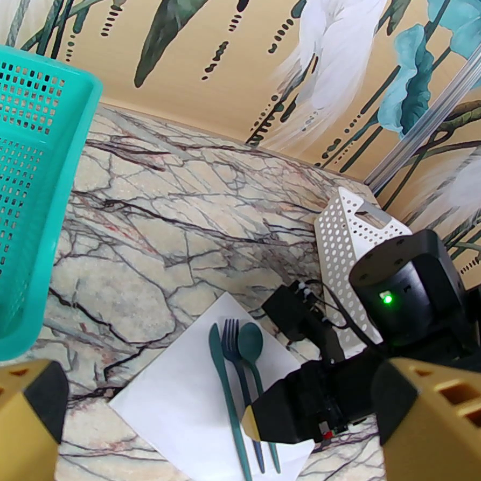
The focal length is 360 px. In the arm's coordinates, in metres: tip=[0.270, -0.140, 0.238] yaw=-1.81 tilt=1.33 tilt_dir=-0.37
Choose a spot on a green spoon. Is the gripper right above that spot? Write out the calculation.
Green spoon: pixel (250, 342)
Going straight down, the gripper lands at: (80, 447)
Offset right in the picture ≈ 0.165 m
Offset up in the picture ≈ 0.139 m
Picture right, in the arm's axes = (cos(yaw), sin(yaw)) = (cos(-1.81), sin(-1.81)) = (-0.237, -0.972)
Picture up, in the arm's axes = (-sin(yaw), cos(yaw)) = (0.972, -0.237)
Move = offset right × picture right + offset up × picture up = 0.165 × (-0.237, -0.972) + 0.139 × (0.972, -0.237) = (0.096, -0.193) m
Target = tip + move = (0.270, -0.140) + (0.096, -0.193) = (0.366, -0.333) m
Length of the move = √(0.096² + (-0.193)²) = 0.216 m
Lined up (within 0.02 m)? 0.216 ≥ 0.02, so no
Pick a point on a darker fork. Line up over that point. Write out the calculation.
Darker fork: pixel (230, 349)
Going straight down, the gripper lands at: (80, 447)
Offset right in the picture ≈ 0.145 m
Offset up in the picture ≈ 0.129 m
Picture right, in the arm's axes = (cos(yaw), sin(yaw)) = (cos(-1.81), sin(-1.81)) = (-0.237, -0.972)
Picture up, in the arm's axes = (-sin(yaw), cos(yaw)) = (0.972, -0.237)
Move = offset right × picture right + offset up × picture up = 0.145 × (-0.237, -0.972) + 0.129 × (0.972, -0.237) = (0.091, -0.172) m
Target = tip + move = (0.270, -0.140) + (0.091, -0.172) = (0.361, -0.312) m
Length of the move = √(0.091² + (-0.172)²) = 0.195 m
Lined up before moving (within 0.02 m)? 0.195 ≥ 0.02, so no
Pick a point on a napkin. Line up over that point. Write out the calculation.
Napkin: pixel (173, 403)
Going straight down, the gripper lands at: (80, 447)
Offset right in the picture ≈ 0.082 m
Offset up in the picture ≈ 0.059 m
Picture right, in the arm's axes = (cos(yaw), sin(yaw)) = (cos(-1.81), sin(-1.81)) = (-0.237, -0.972)
Picture up, in the arm's axes = (-sin(yaw), cos(yaw)) = (0.972, -0.237)
Move = offset right × picture right + offset up × picture up = 0.082 × (-0.237, -0.972) + 0.059 × (0.972, -0.237) = (0.038, -0.094) m
Target = tip + move = (0.270, -0.140) + (0.038, -0.094) = (0.308, -0.234) m
Length of the move = √(0.038² + (-0.094)²) = 0.101 m
Lined up before moving (within 0.02 m)? 0.101 ≥ 0.02, so no
